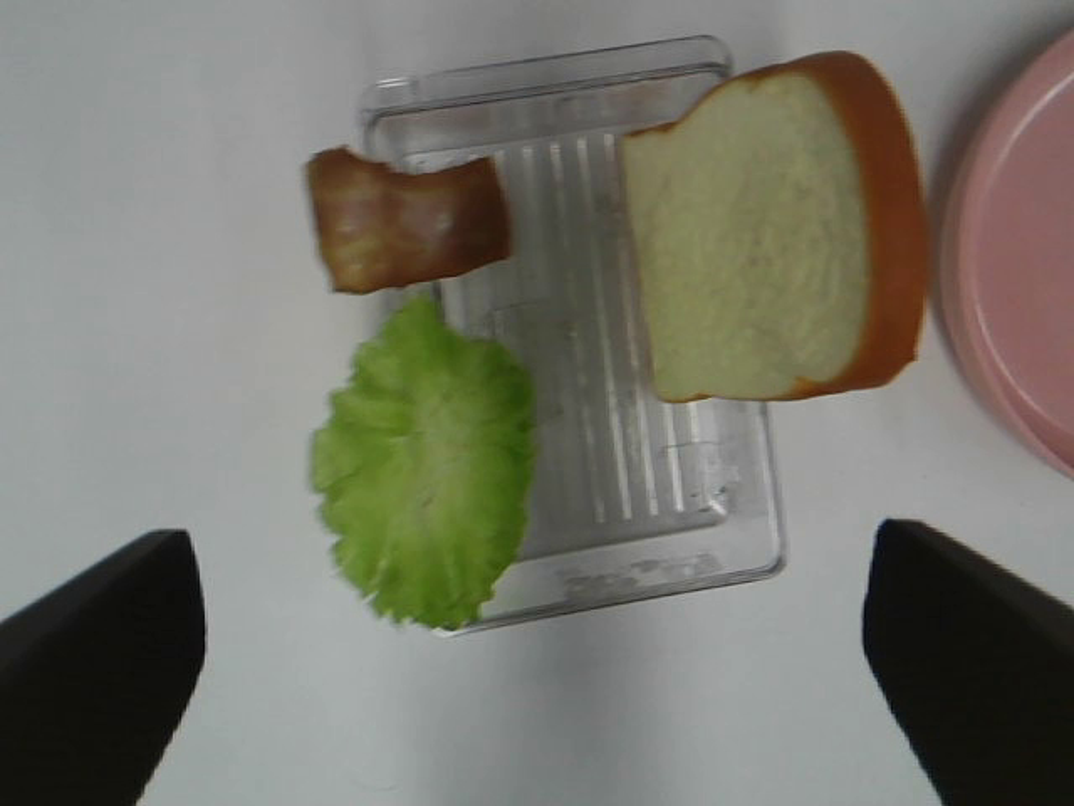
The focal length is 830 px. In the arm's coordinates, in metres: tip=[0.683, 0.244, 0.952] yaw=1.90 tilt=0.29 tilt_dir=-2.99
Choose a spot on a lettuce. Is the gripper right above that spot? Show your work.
Lettuce: at (423, 449)
Spot straight below the gripper: (494, 402)
Gap right in the image ≈ -0.026 m
Gap up in the image ≈ -0.012 m
Image right, in the arm's axes = (cos(yaw), sin(yaw)) = (cos(1.90), sin(1.90)) = (-0.323, 0.946)
Image up, in the arm's axes = (-sin(yaw), cos(yaw)) = (-0.946, -0.323)
Move = gap right × image right + gap up × image up = -0.026 × (-0.323, 0.946) + (-0.012) × (-0.946, -0.323) = (0.020, -0.021) m
Target = tip + move = (0.683, 0.244) + (0.020, -0.021) = (0.703, 0.223) m
Distance to move = √(0.020² + (-0.021)²) = 0.029 m
Lined up (within 0.02 m)? 0.029 ≥ 0.02, so no
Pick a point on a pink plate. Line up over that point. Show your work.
Pink plate: at (1009, 239)
Spot straight below the gripper: (494, 402)
Gap right in the image ≈ 0.210 m
Gap up in the image ≈ 0.071 m
Image right, in the arm's axes = (cos(yaw), sin(yaw)) = (cos(1.90), sin(1.90)) = (-0.323, 0.946)
Image up, in the arm's axes = (-sin(yaw), cos(yaw)) = (-0.946, -0.323)
Move = gap right × image right + gap up × image up = 0.210 × (-0.323, 0.946) + 0.071 × (-0.946, -0.323) = (-0.135, 0.176) m
Target = tip + move = (0.683, 0.244) + (-0.135, 0.176) = (0.548, 0.420) m
Distance to move = √((-0.135)² + 0.176²) = 0.222 m
Lined up to begin with (within 0.02 m)? 0.222 ≥ 0.02, so no
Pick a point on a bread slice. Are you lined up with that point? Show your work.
Bread slice: at (777, 209)
Spot straight below the gripper: (494, 402)
Gap right in the image ≈ 0.077 m
Gap up in the image ≈ 0.069 m
Image right, in the arm's axes = (cos(yaw), sin(yaw)) = (cos(1.90), sin(1.90)) = (-0.323, 0.946)
Image up, in the arm's axes = (-sin(yaw), cos(yaw)) = (-0.946, -0.323)
Move = gap right × image right + gap up × image up = 0.077 × (-0.323, 0.946) + 0.069 × (-0.946, -0.323) = (-0.090, 0.051) m
Target = tip + move = (0.683, 0.244) + (-0.090, 0.051) = (0.593, 0.295) m
Distance to move = √((-0.090)² + 0.051²) = 0.103 m
Lined up (within 0.02 m)? 0.103 ≥ 0.02, so no
